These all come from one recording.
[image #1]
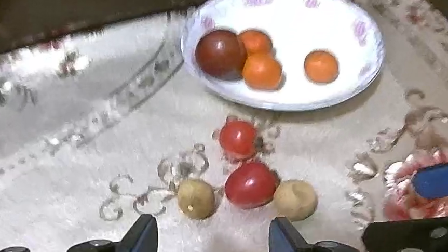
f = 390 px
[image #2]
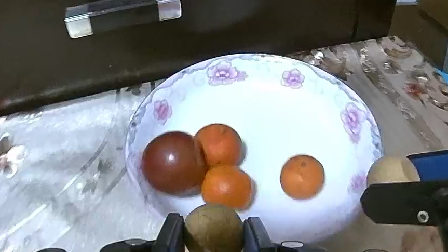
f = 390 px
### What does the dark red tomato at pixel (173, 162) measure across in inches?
about 1.7 inches

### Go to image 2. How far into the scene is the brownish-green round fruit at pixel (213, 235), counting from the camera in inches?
about 5.5 inches

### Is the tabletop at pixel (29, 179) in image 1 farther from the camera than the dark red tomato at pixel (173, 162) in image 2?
yes

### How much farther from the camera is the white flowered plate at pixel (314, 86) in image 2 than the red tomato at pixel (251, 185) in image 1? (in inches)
2.3 inches

